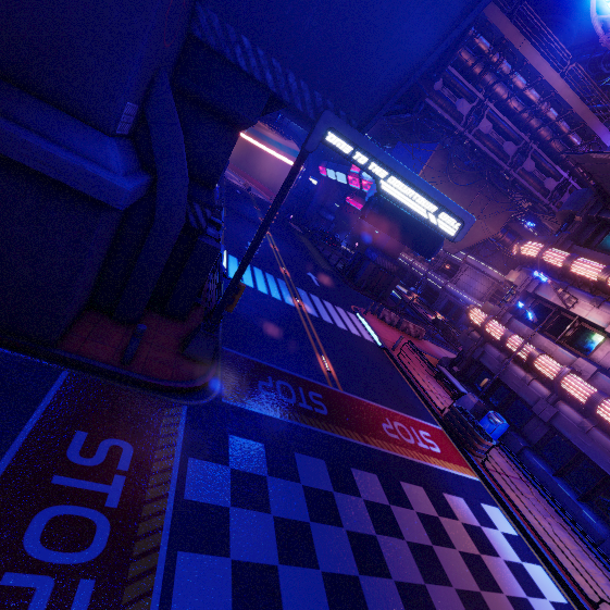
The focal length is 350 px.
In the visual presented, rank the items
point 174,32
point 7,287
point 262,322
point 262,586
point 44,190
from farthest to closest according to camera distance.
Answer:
point 262,322 > point 174,32 > point 7,287 > point 44,190 > point 262,586

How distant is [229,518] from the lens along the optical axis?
6480 mm

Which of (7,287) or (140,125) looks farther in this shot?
(140,125)

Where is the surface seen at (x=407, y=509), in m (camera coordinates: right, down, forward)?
(2.74, 5.49, 9.44)

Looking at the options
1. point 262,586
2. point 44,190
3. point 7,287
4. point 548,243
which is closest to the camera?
point 262,586

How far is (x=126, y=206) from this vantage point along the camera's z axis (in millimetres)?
6469

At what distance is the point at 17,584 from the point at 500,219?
36.0m

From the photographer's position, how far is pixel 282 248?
3178 cm

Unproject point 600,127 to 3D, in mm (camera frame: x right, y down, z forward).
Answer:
(20099, -12074, 23710)

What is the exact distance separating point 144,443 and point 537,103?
29.0 metres

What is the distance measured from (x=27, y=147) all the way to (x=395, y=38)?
7.56 meters

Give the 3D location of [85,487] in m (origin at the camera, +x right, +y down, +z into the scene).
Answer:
(-3.53, 2.93, 5.59)

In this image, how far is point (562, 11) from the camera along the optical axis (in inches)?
2039

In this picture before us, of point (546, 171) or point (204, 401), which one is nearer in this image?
point (204, 401)

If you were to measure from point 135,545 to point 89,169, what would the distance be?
611 centimetres

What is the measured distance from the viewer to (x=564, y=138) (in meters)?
24.9

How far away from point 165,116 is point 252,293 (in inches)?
413

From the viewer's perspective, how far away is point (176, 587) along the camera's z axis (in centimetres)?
511

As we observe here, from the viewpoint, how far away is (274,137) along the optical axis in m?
71.4

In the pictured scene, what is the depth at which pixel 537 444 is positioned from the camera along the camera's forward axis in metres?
16.5

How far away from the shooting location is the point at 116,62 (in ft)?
19.4

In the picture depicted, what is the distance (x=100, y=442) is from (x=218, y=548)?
2828 millimetres

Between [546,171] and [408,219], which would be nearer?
[408,219]
